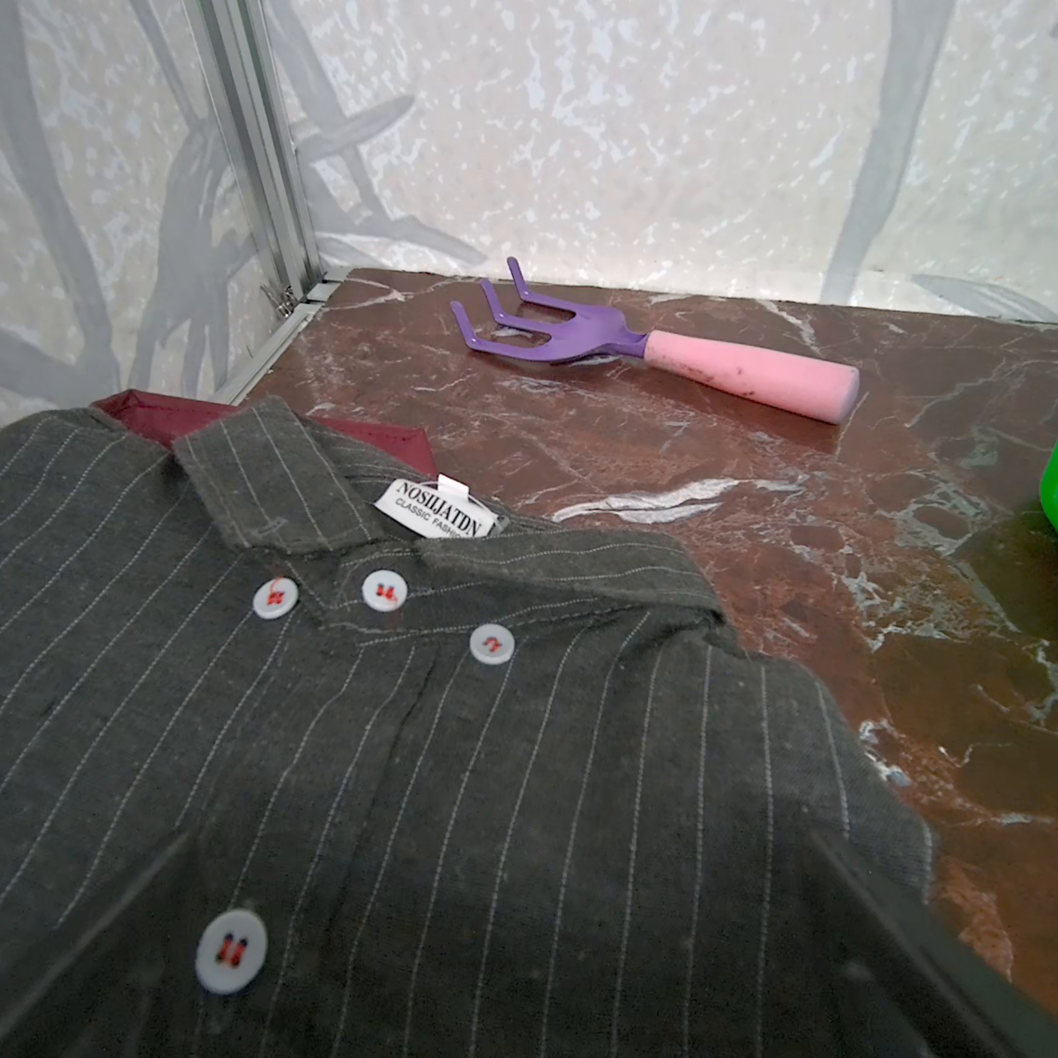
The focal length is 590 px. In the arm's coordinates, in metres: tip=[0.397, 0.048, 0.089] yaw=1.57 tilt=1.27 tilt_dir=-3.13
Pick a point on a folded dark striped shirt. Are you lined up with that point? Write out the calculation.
Folded dark striped shirt: at (211, 733)
Spot straight below the gripper: (502, 910)
Error right in the picture ≈ -0.062 m
Error up in the picture ≈ 0.031 m
Picture right, in the arm's axes = (cos(yaw), sin(yaw)) = (cos(1.57), sin(1.57)) = (0.001, 1.000)
Picture up, in the arm's axes = (-sin(yaw), cos(yaw)) = (-1.000, 0.001)
Move = error right × picture right + error up × picture up = -0.062 × (0.001, 1.000) + 0.031 × (-1.000, 0.001) = (-0.031, -0.062) m
Goal = tip + move = (0.397, 0.048) + (-0.031, -0.062) = (0.366, -0.014) m
Distance to move = √((-0.031)² + (-0.062)²) = 0.069 m
Lined up (within 0.02 m)? 0.069 ≥ 0.02, so no
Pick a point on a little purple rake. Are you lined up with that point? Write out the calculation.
Little purple rake: at (648, 356)
Spot straight below the gripper: (502, 910)
Error right in the picture ≈ 0.080 m
Error up in the picture ≈ 0.255 m
Picture right, in the arm's axes = (cos(yaw), sin(yaw)) = (cos(1.57), sin(1.57)) = (0.001, 1.000)
Picture up, in the arm's axes = (-sin(yaw), cos(yaw)) = (-1.000, 0.001)
Move = error right × picture right + error up × picture up = 0.080 × (0.001, 1.000) + 0.255 × (-1.000, 0.001) = (-0.255, 0.080) m
Goal = tip + move = (0.397, 0.048) + (-0.255, 0.080) = (0.142, 0.128) m
Distance to move = √((-0.255)² + 0.080²) = 0.267 m
Lined up (within 0.02 m)? 0.267 ≥ 0.02, so no
